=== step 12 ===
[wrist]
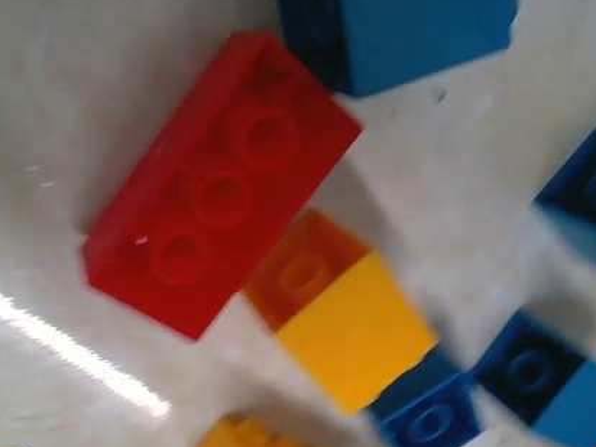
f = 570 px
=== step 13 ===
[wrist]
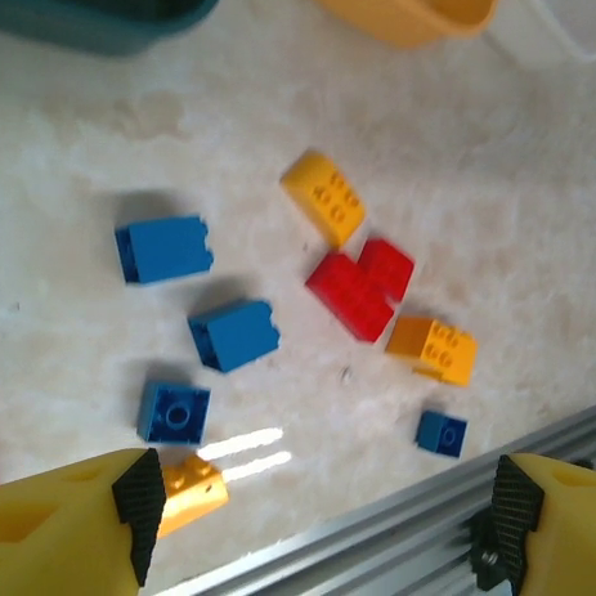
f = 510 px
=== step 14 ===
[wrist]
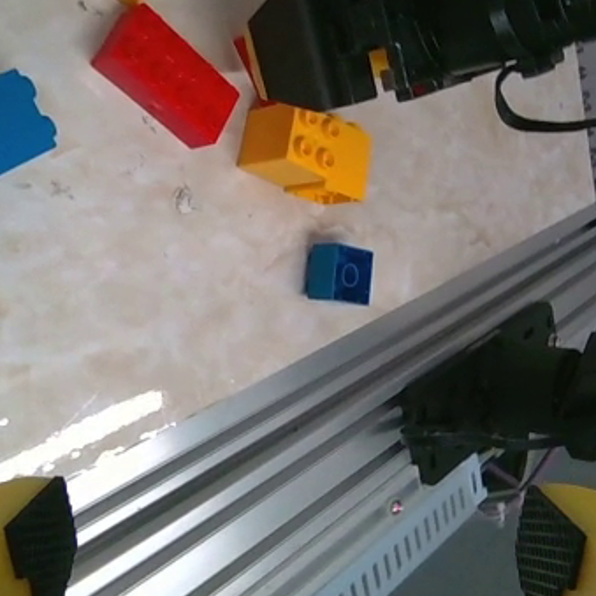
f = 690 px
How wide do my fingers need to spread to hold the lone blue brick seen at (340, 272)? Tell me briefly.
1.5 in
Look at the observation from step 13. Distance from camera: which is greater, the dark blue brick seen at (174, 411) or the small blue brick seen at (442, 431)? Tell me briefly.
It would be the small blue brick.
